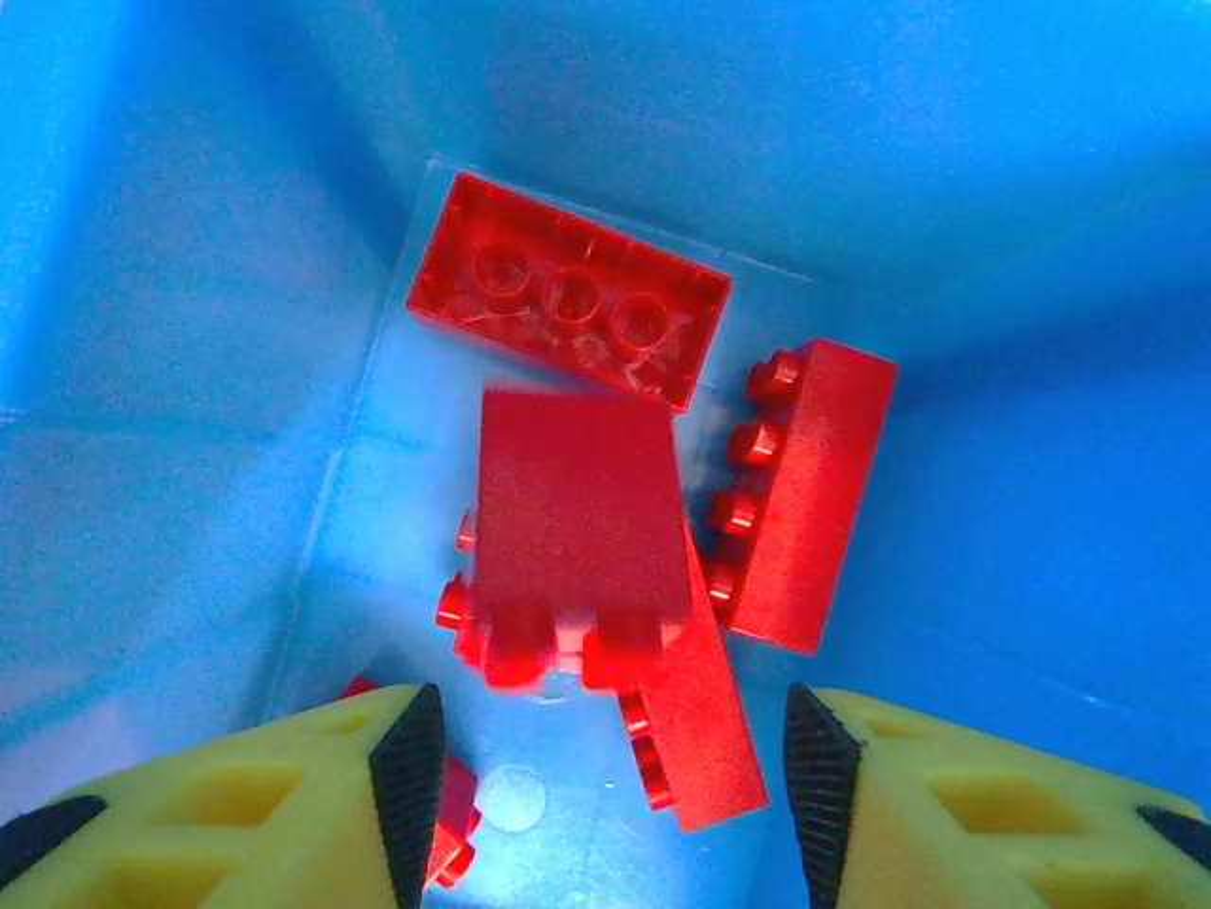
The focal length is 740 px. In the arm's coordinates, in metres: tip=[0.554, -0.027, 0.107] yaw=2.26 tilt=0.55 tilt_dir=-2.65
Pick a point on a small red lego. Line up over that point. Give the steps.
Small red lego: at (578, 588)
Spot straight below the gripper: (603, 691)
Offset right in the picture ≈ -0.004 m
Offset up in the picture ≈ 0.015 m
Picture right, in the arm's axes = (cos(yaw), sin(yaw)) = (cos(2.26), sin(2.26)) = (-0.636, 0.772)
Picture up, in the arm's axes = (-sin(yaw), cos(yaw)) = (-0.772, -0.636)
Move = offset right × picture right + offset up × picture up = -0.004 × (-0.636, 0.772) + 0.015 × (-0.772, -0.636) = (-0.009, -0.013) m
Goal = tip + move = (0.554, -0.027) + (-0.009, -0.013) = (0.545, -0.040) m
Length of the move = √((-0.009)² + (-0.013)²) = 0.016 m
Lined up already (within 0.02 m)? 0.016 < 0.02, so yes
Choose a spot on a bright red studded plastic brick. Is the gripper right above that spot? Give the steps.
Bright red studded plastic brick: at (684, 718)
Spot straight below the gripper: (603, 691)
Offset right in the picture ≈ 0.021 m
Offset up in the picture ≈ -0.016 m
Picture right, in the arm's axes = (cos(yaw), sin(yaw)) = (cos(2.26), sin(2.26)) = (-0.636, 0.772)
Picture up, in the arm's axes = (-sin(yaw), cos(yaw)) = (-0.772, -0.636)
Move = offset right × picture right + offset up × picture up = 0.021 × (-0.636, 0.772) + (-0.016) × (-0.772, -0.636) = (-0.001, 0.026) m
Goal = tip + move = (0.554, -0.027) + (-0.001, 0.026) = (0.553, -0.001) m
Length of the move = √((-0.001)² + 0.026²) = 0.026 m
Lined up (within 0.02 m)? 0.026 ≥ 0.02, so no
